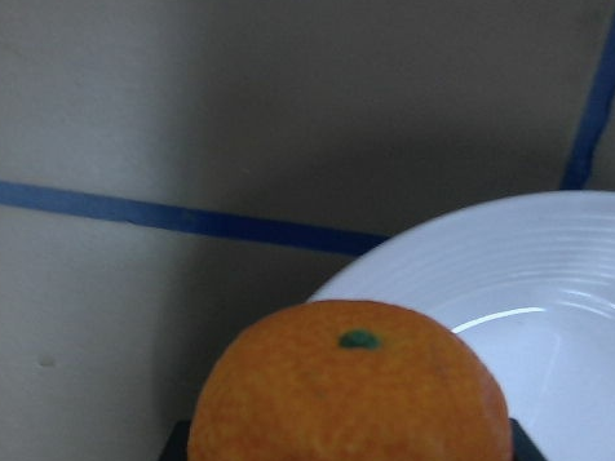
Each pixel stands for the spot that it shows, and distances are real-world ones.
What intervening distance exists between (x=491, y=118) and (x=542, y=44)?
0.094 feet

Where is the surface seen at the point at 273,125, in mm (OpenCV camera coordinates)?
(-12, -37, 213)

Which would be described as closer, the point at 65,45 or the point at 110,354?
the point at 65,45

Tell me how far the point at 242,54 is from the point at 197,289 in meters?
0.090

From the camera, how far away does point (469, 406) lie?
0.111 m

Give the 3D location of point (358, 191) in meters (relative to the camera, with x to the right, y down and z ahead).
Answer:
(0.019, -0.014, 0.219)

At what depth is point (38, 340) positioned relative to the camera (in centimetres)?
23.8

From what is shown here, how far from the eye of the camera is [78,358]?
24.0 cm

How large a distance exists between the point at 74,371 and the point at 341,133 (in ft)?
0.473

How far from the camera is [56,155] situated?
217mm

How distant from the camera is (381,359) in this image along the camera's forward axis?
11.5cm

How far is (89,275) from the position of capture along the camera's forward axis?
0.754 ft

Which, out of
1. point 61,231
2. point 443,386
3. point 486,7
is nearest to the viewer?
point 443,386

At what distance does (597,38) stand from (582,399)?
134mm

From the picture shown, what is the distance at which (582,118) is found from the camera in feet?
0.690

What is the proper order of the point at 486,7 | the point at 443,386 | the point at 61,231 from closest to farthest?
the point at 443,386
the point at 486,7
the point at 61,231

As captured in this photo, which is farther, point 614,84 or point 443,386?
point 614,84

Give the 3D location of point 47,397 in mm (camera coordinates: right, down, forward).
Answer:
(-108, 69, 246)

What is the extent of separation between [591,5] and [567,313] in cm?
10.7

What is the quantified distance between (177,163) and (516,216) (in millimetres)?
118

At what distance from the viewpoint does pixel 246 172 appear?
0.218 m

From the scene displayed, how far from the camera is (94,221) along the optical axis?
0.734 feet

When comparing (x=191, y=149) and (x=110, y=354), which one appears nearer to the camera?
(x=191, y=149)
